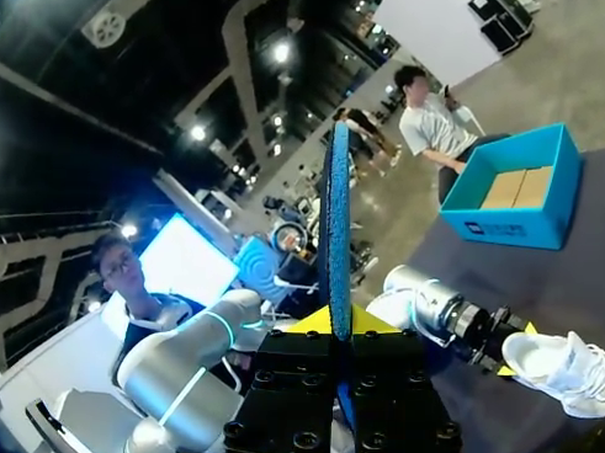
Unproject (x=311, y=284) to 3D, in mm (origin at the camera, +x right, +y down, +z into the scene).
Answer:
(84, 642, 2804)

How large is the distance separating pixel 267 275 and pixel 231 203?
4235 mm

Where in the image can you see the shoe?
(573,369)

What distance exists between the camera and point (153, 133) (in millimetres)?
5218

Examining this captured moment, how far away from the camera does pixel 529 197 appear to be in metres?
0.53

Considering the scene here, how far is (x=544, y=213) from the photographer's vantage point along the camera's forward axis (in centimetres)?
34.0

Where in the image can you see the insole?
(339, 216)

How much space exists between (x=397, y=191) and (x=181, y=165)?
5.65m

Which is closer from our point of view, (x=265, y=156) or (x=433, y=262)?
(x=433, y=262)

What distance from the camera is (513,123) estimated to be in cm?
197.2

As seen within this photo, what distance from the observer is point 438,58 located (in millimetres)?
4462

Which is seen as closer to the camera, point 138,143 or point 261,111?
point 138,143

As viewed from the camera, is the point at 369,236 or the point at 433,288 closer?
the point at 433,288

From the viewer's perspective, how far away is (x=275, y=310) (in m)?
3.75

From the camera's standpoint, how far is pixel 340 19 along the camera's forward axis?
543.0 centimetres

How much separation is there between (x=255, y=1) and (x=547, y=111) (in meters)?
5.84

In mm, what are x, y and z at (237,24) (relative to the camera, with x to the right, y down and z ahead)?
(-1676, -4408, 4357)

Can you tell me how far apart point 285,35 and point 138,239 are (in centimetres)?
668.0

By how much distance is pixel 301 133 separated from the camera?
7398 mm
